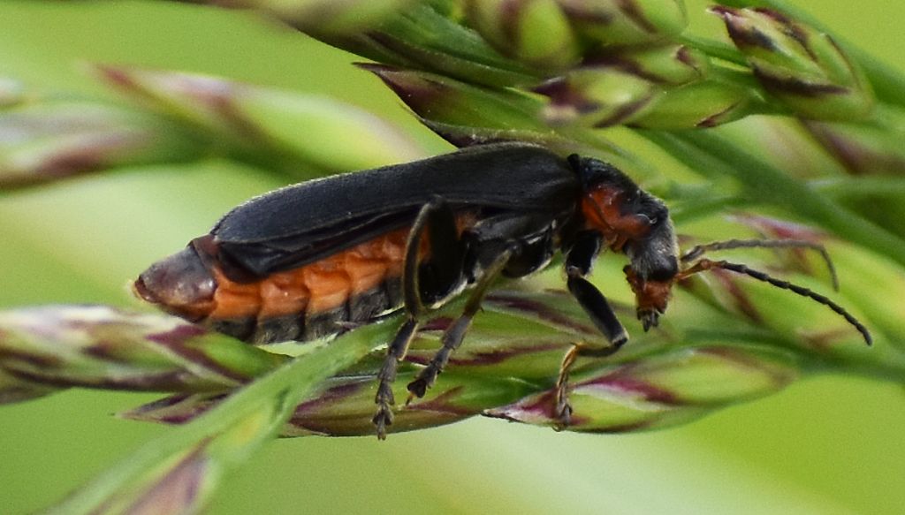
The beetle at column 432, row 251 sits 40 mm from the camera.
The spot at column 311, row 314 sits 38 mm from the camera.
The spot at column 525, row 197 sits 42 mm from the camera.
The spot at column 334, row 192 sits 38 mm from the camera.
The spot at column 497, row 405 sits 32 mm from the camera.
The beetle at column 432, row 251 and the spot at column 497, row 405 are 9 mm apart.
